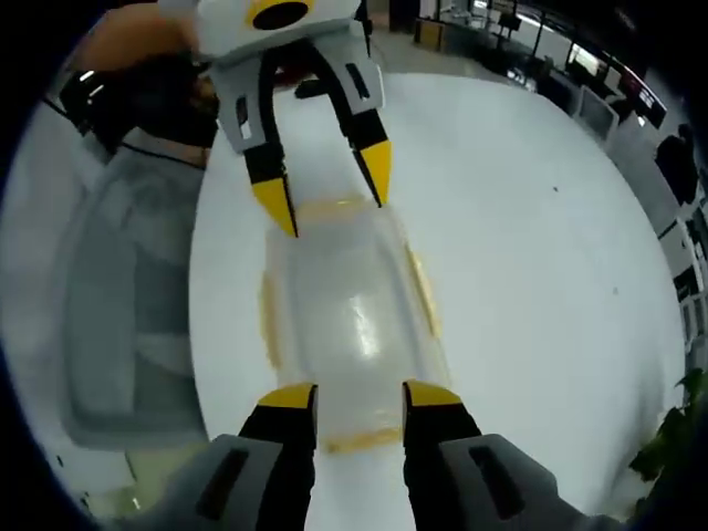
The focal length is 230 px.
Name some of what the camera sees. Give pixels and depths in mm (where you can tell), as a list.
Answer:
- container [345, 315]: 218 mm
- chair [111, 310]

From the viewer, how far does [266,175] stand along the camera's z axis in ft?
0.421

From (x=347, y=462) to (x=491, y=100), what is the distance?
780 millimetres

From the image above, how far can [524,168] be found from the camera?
0.303 m

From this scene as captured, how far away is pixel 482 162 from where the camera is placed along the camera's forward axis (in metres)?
0.305

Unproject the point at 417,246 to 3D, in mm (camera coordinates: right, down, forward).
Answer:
(65, -26, 246)

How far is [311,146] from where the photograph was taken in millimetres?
327

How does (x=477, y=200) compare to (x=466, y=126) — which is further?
(x=466, y=126)

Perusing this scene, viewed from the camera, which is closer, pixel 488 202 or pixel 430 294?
pixel 430 294

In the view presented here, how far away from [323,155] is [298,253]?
0.549 feet

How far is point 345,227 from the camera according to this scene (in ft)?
0.848

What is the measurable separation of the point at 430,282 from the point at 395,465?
184 millimetres

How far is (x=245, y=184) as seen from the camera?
30.2 cm

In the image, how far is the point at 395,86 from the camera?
431mm

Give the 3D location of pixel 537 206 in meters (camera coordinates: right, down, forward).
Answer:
(0.271, -0.097, 0.267)

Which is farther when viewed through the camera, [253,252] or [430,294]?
[253,252]

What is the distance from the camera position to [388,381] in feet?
0.628

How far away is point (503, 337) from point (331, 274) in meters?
0.191
